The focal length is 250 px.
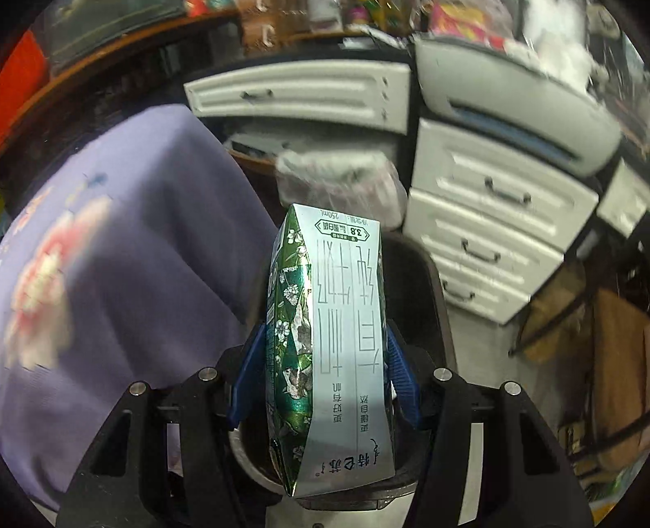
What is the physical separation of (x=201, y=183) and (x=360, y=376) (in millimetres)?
225

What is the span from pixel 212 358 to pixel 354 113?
1.698 ft

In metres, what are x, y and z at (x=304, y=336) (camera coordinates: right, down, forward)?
(-0.008, 0.028, 0.093)

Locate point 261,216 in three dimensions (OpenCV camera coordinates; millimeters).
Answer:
(-98, -73, 377)

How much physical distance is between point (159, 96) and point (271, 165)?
1.18m

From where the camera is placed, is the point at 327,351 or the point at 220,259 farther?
the point at 220,259

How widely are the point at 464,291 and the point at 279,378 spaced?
28.51 inches

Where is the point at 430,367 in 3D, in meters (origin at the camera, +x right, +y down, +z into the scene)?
(0.040, 0.039, 0.083)

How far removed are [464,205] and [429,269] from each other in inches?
12.78

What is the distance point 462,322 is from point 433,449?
0.85 metres

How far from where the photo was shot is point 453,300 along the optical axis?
0.72 m

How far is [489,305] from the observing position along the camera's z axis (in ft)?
2.10

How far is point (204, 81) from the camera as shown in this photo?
578mm

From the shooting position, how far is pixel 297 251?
10.6 centimetres

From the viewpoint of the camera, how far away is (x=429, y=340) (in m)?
0.25

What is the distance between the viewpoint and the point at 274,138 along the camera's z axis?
2.552ft

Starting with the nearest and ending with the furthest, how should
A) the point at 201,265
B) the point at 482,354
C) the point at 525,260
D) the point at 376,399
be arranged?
the point at 376,399 → the point at 201,265 → the point at 525,260 → the point at 482,354

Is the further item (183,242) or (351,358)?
(183,242)

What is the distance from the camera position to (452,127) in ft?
1.25

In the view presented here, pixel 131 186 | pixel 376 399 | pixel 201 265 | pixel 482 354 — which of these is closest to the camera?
pixel 376 399

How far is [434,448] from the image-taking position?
46mm

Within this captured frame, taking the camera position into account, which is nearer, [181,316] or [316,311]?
[316,311]

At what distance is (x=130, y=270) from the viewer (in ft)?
0.42
